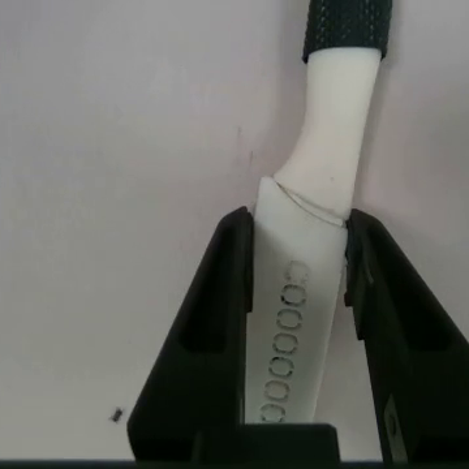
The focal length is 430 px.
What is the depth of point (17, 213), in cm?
13.0
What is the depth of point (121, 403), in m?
0.14
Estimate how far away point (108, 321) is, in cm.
13.8
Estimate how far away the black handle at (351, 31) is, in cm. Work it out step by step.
Real size ≈ 2.2 cm
Opposite edges: (306, 31), (388, 31)
Size in the image = 388 - 306 = 82 px
Distance from the camera = focal length * real size / size in the image = 430 * 2.2 / 82 = 11.5 cm
